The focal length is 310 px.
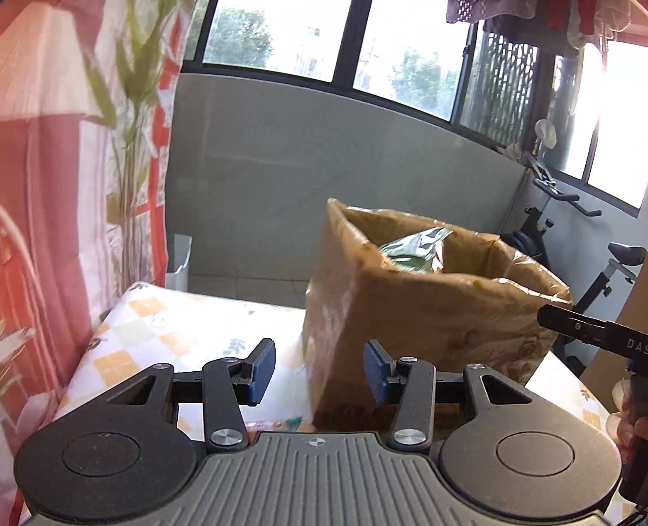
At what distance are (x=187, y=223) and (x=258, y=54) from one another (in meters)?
0.898

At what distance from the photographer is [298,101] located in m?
1.264

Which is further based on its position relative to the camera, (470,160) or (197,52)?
(470,160)

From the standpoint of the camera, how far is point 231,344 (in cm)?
43.0

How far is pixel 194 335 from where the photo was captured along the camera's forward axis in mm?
423

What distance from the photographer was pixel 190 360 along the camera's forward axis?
14.82 inches

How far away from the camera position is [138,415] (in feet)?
0.194

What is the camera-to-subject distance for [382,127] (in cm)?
141.5

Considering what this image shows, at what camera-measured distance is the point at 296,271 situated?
1.665 m

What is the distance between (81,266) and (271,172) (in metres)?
1.129

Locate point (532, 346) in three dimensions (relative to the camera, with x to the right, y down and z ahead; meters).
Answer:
(0.250, 0.097, 0.300)

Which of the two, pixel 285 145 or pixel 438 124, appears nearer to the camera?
pixel 285 145

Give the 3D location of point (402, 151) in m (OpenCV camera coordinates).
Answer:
(0.407, -0.578, 1.502)

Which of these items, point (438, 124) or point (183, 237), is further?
point (438, 124)

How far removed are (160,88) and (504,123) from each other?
7.017 feet

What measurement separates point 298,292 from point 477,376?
5.179 feet

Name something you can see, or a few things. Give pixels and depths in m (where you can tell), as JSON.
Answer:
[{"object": "checked cloth", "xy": [167, 328], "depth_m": 0.420}, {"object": "green snack bag", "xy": [412, 251], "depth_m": 0.325}, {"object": "brown cardboard box", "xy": [412, 307], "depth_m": 0.256}, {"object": "red patterned curtain", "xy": [75, 178], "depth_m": 0.292}, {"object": "exercise bike", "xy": [626, 254]}]

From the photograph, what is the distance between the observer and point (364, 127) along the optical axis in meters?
1.394
